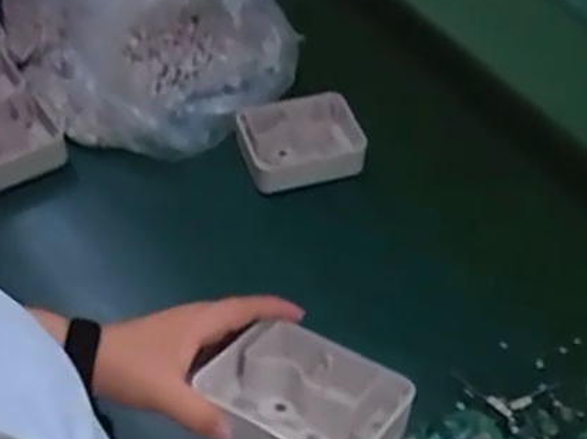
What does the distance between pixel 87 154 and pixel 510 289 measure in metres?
0.508

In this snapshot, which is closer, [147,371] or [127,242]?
[147,371]

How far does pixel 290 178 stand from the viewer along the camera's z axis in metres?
0.966

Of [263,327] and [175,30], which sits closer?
[263,327]

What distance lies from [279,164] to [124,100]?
7.08 inches

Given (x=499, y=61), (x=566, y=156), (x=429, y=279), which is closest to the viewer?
(x=566, y=156)

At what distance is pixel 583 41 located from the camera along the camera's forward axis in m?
1.137

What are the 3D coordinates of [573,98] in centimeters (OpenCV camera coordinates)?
(35.9, -15.5, 113.5)

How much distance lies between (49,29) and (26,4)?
7.1cm

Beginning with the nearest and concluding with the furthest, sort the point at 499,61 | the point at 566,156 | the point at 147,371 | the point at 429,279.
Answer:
the point at 147,371 < the point at 566,156 < the point at 429,279 < the point at 499,61

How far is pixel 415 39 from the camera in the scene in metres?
1.028

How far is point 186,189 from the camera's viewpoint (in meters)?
0.988

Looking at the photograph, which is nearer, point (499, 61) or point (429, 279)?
point (429, 279)

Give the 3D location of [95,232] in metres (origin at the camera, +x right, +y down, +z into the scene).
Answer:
(-0.225, 0.015, 1.013)

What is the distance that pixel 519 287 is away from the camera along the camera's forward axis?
101.4 centimetres

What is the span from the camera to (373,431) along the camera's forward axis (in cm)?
60.9

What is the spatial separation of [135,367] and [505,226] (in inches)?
21.34

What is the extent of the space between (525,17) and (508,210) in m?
0.368

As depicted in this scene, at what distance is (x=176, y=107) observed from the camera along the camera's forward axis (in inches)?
38.44

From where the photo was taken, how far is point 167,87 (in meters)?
1.061

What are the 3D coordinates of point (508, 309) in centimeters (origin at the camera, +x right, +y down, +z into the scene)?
(25.0, 10.4, 102.2)

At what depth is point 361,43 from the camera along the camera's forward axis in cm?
106.0

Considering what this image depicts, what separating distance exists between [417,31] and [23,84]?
0.460 metres
